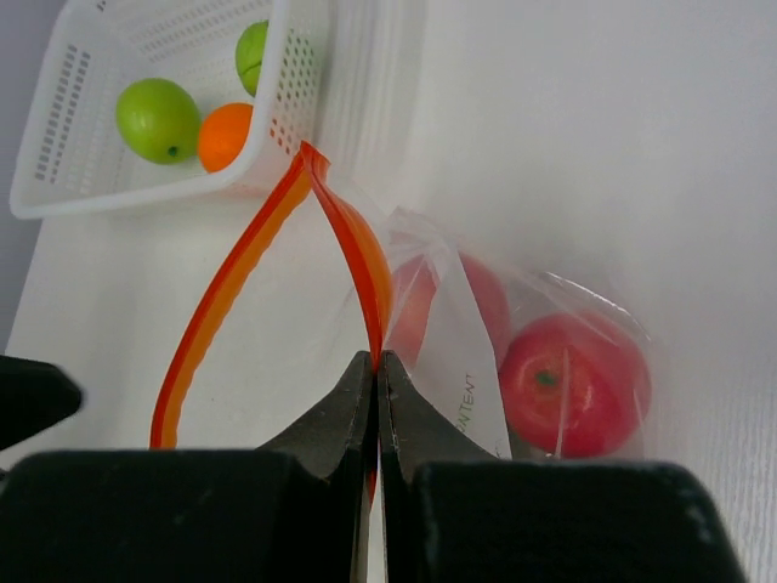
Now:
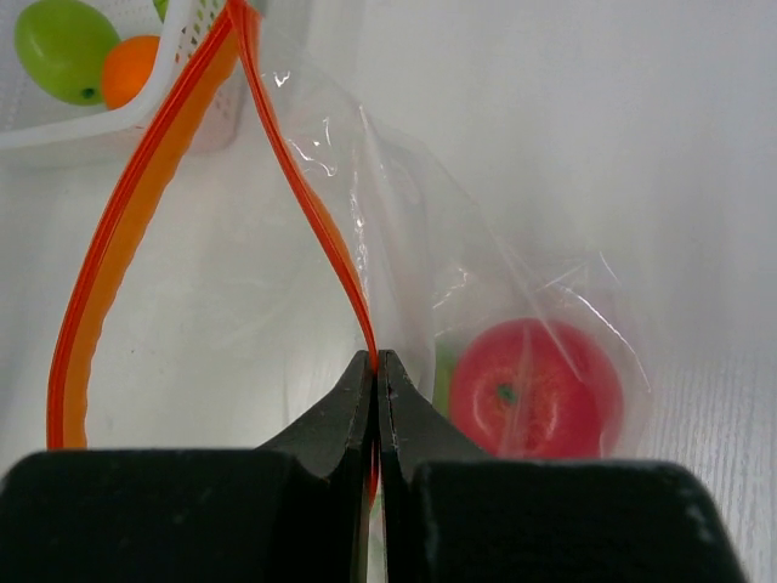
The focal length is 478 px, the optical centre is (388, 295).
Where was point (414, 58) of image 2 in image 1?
[470, 107]
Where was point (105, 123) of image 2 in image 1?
[209, 183]
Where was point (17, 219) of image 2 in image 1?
[122, 261]
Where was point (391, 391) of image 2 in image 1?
on the gripper
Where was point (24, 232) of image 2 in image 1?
[129, 272]
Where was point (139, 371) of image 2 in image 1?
[233, 393]
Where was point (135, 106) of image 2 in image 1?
[233, 169]
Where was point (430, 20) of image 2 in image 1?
[483, 71]
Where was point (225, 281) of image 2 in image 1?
[306, 312]
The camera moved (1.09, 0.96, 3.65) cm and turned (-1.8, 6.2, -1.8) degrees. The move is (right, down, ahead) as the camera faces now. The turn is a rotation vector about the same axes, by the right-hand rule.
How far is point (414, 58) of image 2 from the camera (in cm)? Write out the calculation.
Same point in image 1: (470, 107)
Lens distortion: small
With the camera's turn undone = (470, 107) rotated by (1.8, -6.2, 1.8) degrees = (424, 94)
Disparity in y = 94 − 58 = 36 px
Pixels from centre = 94 − 295 = -201 px
Depth = (focal length × move down − pixels from centre × move ahead) ÷ disparity = (478 × 0.96 − (-201) × 3.65) ÷ 36 = (458.88 − (-733.65)) ÷ 36 = 1192.53 ÷ 36 = 33.1 cm
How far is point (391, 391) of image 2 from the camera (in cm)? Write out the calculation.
Same point in image 1: it moves with the camera, so can't triangulate
Depth ≈ 10.7 cm
